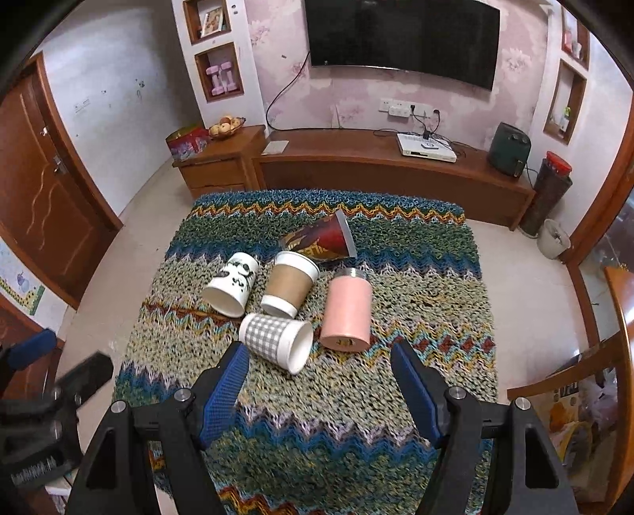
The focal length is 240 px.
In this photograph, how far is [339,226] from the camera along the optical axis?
363mm

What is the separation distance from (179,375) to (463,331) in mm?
460

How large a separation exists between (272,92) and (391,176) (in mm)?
932

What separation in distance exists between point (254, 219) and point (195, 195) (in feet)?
3.895

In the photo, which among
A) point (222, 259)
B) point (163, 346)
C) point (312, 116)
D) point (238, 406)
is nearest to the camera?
point (238, 406)

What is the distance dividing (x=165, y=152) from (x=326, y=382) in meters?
2.836

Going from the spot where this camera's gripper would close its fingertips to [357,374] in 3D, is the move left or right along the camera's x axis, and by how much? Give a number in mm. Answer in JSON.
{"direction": "right", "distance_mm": 49}

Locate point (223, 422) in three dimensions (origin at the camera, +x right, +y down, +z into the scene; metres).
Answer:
(-0.038, 0.056, 0.078)

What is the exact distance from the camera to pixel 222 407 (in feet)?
0.264

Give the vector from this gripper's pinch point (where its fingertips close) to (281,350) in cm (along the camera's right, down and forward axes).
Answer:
(-4.8, 4.8, 15.2)

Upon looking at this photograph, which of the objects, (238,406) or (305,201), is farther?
(305,201)

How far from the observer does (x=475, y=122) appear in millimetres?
1094

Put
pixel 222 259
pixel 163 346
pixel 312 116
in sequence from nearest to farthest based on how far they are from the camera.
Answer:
pixel 163 346 → pixel 222 259 → pixel 312 116

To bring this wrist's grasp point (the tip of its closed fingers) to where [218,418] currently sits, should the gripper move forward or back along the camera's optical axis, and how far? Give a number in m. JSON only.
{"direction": "back", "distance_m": 0.054}

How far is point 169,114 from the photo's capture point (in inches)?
71.25

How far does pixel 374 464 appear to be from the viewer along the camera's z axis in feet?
0.807

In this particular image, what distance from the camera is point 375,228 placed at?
0.458m

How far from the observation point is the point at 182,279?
42.8 centimetres

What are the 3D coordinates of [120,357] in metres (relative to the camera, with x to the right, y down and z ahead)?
(-1.153, 0.448, 1.003)

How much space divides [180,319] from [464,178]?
141.1 centimetres

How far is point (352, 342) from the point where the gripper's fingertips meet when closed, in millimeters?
190

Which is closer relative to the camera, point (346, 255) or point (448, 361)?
point (448, 361)

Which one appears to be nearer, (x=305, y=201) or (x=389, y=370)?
(x=389, y=370)

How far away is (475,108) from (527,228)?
880mm

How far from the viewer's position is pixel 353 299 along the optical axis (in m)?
0.313

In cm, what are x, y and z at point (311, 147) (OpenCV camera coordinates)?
(-5.2, -74.8, 124.7)

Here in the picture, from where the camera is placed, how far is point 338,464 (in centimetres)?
25.1
